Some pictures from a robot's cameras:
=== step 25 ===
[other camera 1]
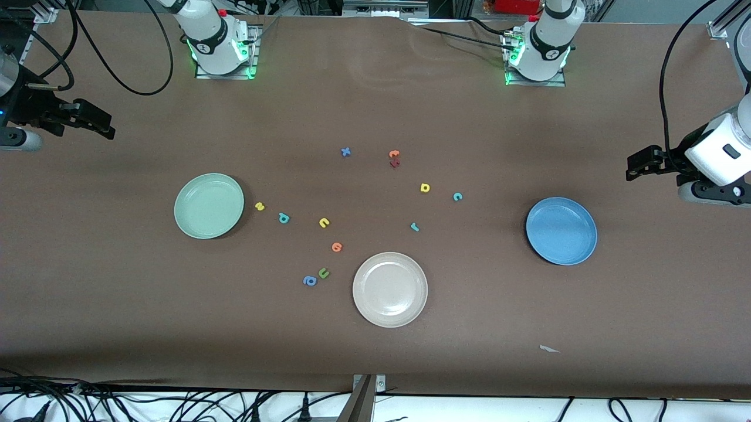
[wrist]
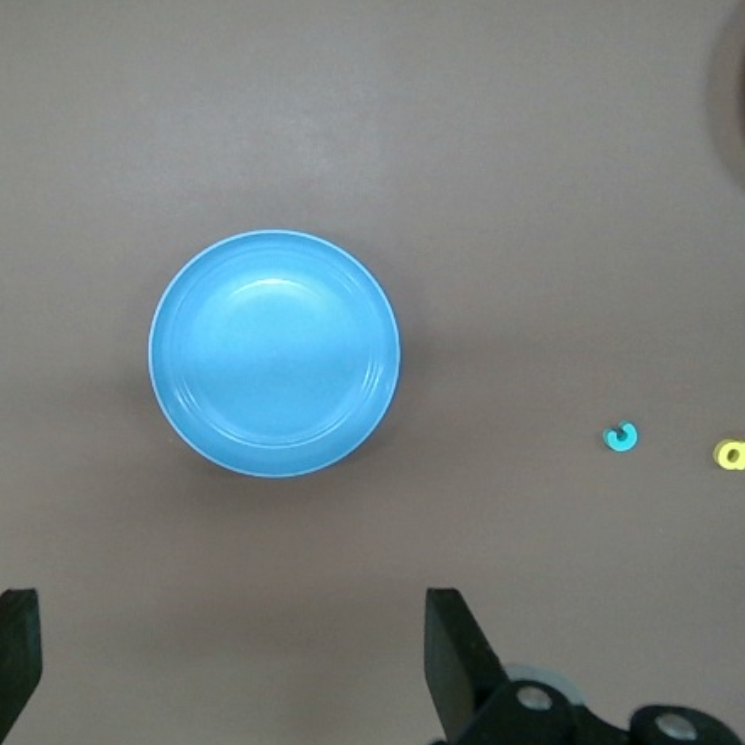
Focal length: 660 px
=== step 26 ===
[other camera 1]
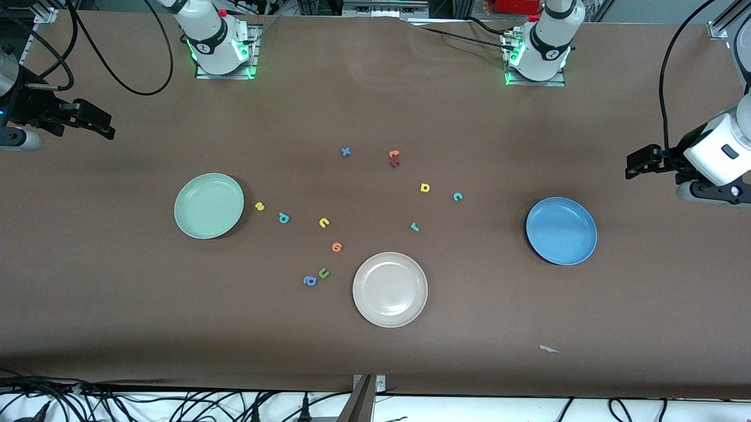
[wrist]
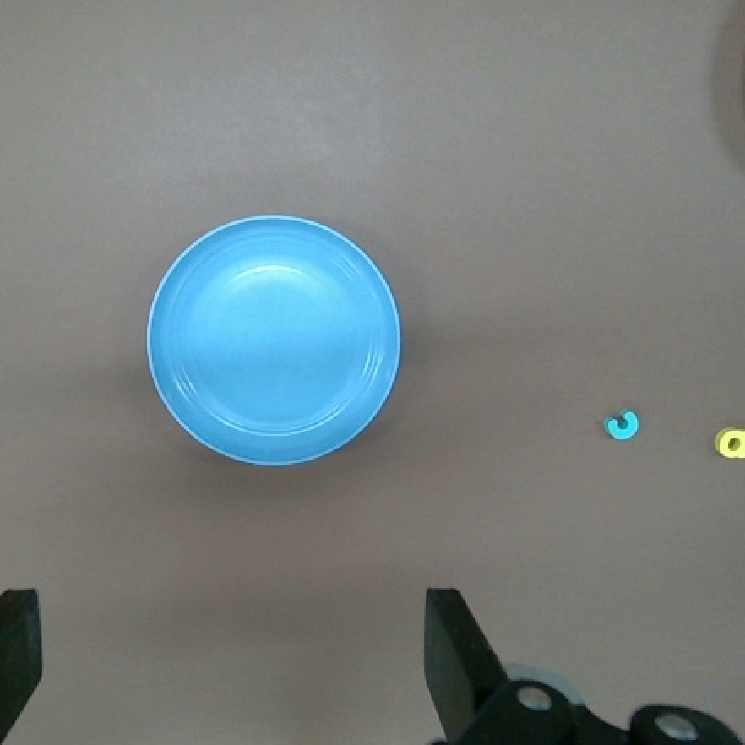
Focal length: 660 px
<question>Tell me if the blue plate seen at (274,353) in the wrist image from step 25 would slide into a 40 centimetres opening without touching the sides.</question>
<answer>yes</answer>
